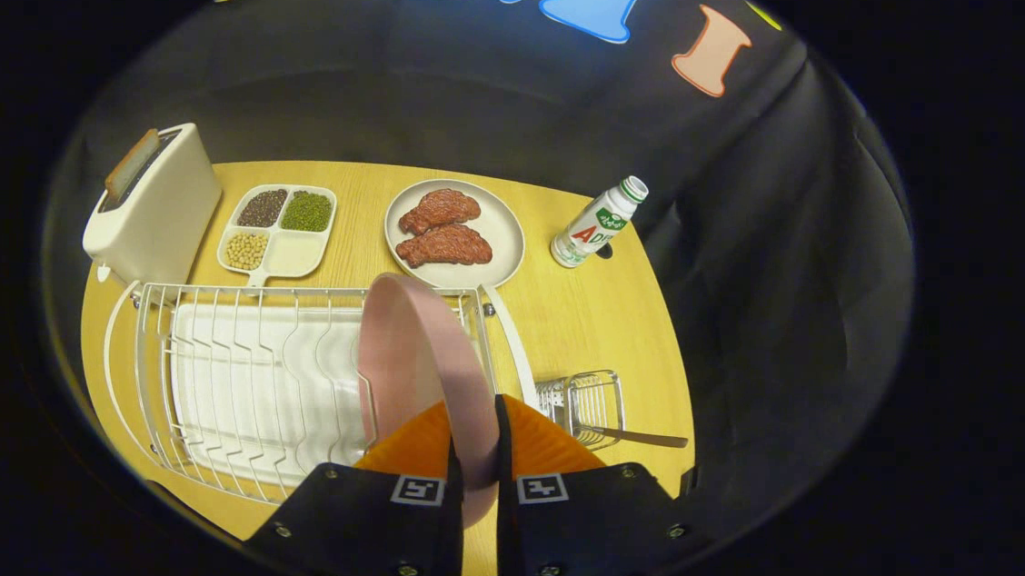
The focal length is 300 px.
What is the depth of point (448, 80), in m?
0.341
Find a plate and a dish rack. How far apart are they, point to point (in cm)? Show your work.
Plate: at (496, 225), depth ≈ 45.7 cm
Dish rack: at (253, 398), depth ≈ 22.2 cm
Difference across the image ≈ 35.9 cm
Depth difference = 45.7 - 22.2 = 23.5 cm
Distance = √(difference across the image² + depth difference²) = √(35.9² + 23.5²) = 42.9 cm
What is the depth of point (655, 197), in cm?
67.7
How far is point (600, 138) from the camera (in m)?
0.473
